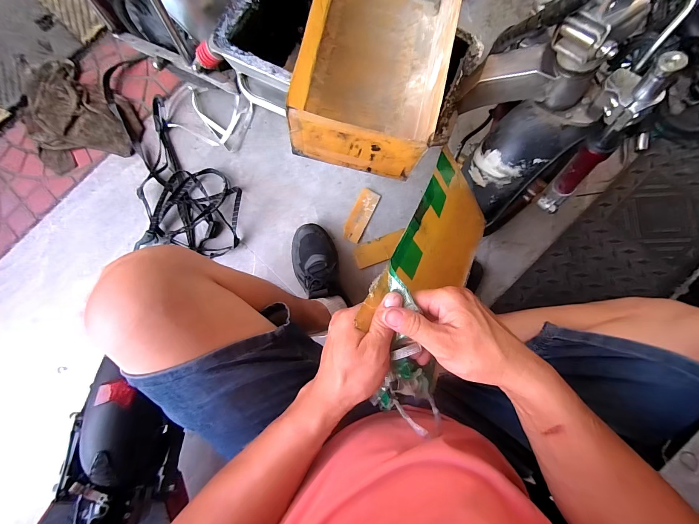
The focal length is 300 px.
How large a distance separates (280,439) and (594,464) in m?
0.282

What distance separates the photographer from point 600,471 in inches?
10.02

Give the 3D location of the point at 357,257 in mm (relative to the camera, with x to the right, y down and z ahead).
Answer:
(20, -12, 750)

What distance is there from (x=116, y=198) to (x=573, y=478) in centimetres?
96.0

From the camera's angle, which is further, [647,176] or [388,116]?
[647,176]

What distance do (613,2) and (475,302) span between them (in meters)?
0.321

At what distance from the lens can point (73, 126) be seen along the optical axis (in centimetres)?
72.0

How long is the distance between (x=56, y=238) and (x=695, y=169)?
5.156ft

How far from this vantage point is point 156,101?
70.7cm

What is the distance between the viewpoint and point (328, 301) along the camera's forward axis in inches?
24.20

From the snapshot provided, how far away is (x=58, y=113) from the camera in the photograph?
714mm

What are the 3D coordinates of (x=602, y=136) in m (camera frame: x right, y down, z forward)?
(0.365, -0.181, 0.430)

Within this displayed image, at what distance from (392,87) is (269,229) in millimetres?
424

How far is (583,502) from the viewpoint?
0.270 meters

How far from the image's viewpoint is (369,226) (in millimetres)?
748

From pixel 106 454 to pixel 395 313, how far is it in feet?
1.690

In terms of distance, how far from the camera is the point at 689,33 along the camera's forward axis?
69.5 centimetres

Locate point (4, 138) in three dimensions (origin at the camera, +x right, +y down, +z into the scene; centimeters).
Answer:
(-86.5, -31.0, 74.7)

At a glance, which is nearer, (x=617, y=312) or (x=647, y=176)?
(x=617, y=312)

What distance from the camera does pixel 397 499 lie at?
0.846 ft

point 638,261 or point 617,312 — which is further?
point 638,261

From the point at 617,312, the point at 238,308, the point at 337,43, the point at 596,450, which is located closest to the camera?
the point at 596,450

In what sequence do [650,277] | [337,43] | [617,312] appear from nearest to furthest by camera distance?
[617,312] → [337,43] → [650,277]
